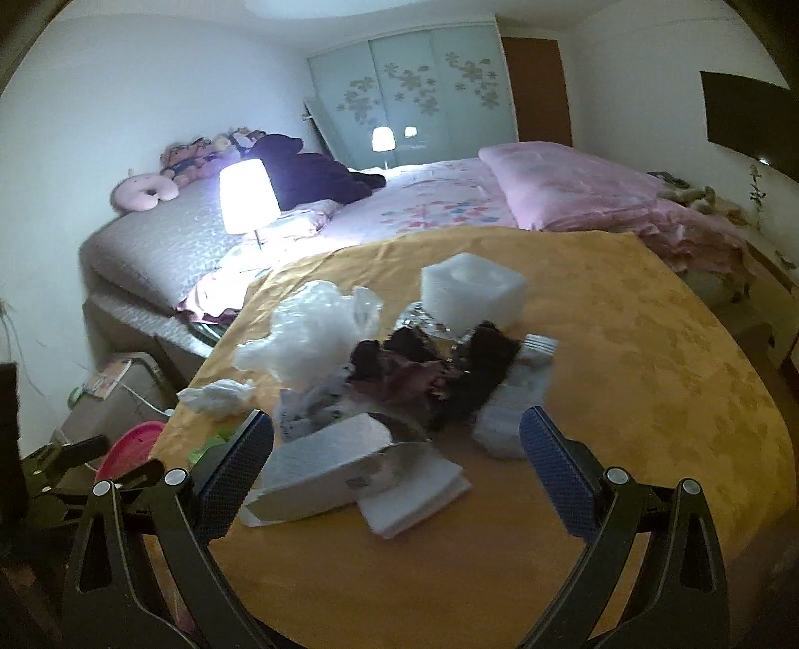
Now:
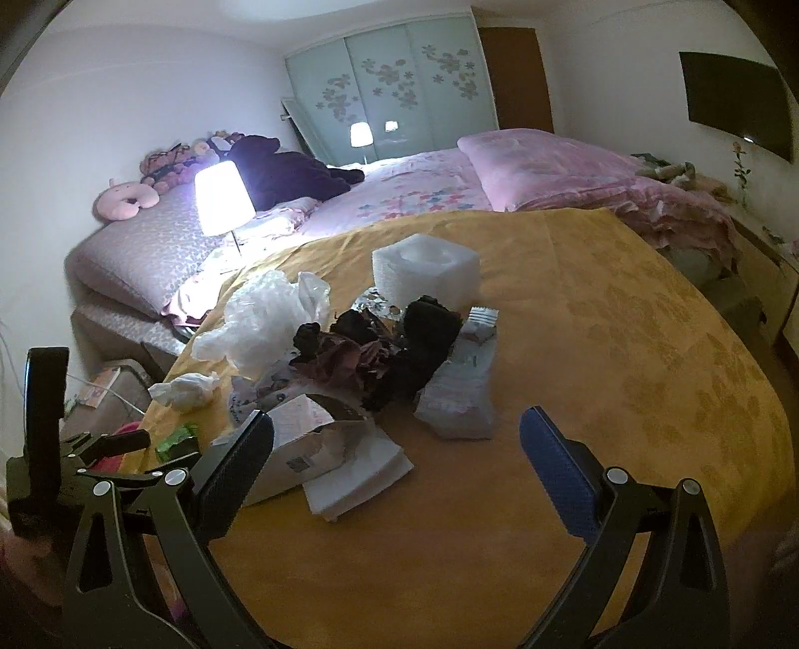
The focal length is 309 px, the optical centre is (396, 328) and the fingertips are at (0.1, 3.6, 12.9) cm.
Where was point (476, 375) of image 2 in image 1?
[531, 400]
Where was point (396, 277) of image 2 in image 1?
[447, 296]
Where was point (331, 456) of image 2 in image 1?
[391, 475]
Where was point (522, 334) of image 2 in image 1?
[562, 358]
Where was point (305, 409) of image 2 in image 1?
[368, 429]
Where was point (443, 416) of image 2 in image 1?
[499, 437]
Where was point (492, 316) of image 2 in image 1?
[550, 345]
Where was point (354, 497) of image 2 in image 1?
[414, 516]
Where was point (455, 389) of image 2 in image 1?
[511, 412]
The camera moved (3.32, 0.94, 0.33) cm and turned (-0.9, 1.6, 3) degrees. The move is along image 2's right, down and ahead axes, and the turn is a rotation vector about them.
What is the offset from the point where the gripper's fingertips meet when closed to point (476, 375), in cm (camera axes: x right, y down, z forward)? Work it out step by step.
Same point in image 1: (531, 400)
Lens distortion: too large to triangulate
Depth by eye ≈ 16.5 cm
Right of the camera ≈ 4.4 cm
Down from the camera ≈ 2.6 cm
From the fingertips = (right, down, depth) - fingertips = (4.4, 2.6, 16.5) - (0.1, 3.6, 12.9) = (4.3, -1.0, 3.6) cm
If I closed now, would that point be between the fingertips? no
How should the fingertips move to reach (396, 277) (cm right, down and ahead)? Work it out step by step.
Same point in image 1: (447, 296)
Lens distortion: small
Without the rotation = (447, 296) rotated by (0.9, -1.6, -3) degrees = (436, 289)
Parallax in x = 436 - 396 = 40 px
Pixels from centre = 436 - 396 = 40 px
Depth = (focal length · move right - pixels from centre · move ahead) / parallax = (309 · 3.32 - 40 · 0.33) / 40 = (1025.88 - 13.2) / 40 = 1012.68 / 40 = 25.3 cm
Right of the camera = (x - centre x) · depth / focal length = (396 - 396) · 25.3 / 309 = 0.0 cm
Down from the camera = (y - centre y) · depth / focal length = (277 - 328) · 25.3 / 309 = -4.2 cm
From the fingertips = (right, down, depth) - fingertips = (0.0, -4.2, 25.3) - (0.1, 3.6, 12.9) = (-0.1, -7.8, 12.4) cm
If I closed now, would that point be between the fingertips? no
